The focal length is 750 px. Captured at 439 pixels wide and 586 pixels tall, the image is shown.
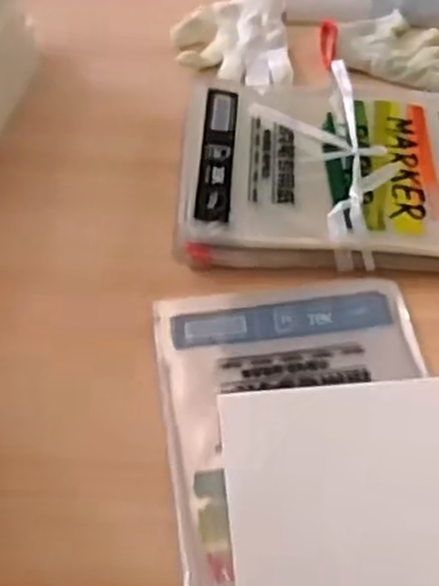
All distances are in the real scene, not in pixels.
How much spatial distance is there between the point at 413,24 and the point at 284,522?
2.035 feet

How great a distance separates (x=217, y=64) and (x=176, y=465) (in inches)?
18.84

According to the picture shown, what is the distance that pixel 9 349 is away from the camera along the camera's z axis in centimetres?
61.2

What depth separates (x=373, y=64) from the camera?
0.836 m

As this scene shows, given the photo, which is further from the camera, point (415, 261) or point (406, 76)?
point (406, 76)

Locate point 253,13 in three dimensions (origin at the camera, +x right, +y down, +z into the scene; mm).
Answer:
(39, -323, 875)

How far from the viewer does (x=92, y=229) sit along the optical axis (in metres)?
0.692

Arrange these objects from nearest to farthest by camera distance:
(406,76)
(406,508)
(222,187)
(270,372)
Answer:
(406,508)
(270,372)
(222,187)
(406,76)

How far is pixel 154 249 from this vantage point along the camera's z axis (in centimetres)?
69.3

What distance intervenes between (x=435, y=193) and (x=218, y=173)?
0.204m

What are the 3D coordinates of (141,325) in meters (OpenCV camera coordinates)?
(-0.069, 0.029, 0.666)

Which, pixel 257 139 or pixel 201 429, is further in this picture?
pixel 257 139

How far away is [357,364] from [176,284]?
6.97 inches

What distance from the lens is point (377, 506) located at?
1.825 feet

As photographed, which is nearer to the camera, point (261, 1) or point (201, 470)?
point (201, 470)

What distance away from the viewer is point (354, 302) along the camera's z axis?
2.175 ft

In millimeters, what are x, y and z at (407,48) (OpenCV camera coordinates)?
(218, -282, 873)

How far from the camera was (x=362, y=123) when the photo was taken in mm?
753

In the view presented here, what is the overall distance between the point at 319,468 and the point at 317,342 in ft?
0.361

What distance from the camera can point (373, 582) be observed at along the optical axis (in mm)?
522

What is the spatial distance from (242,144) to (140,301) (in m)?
0.192

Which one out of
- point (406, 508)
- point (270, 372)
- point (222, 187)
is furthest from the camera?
point (222, 187)

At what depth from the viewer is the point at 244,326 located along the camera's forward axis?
64.5cm
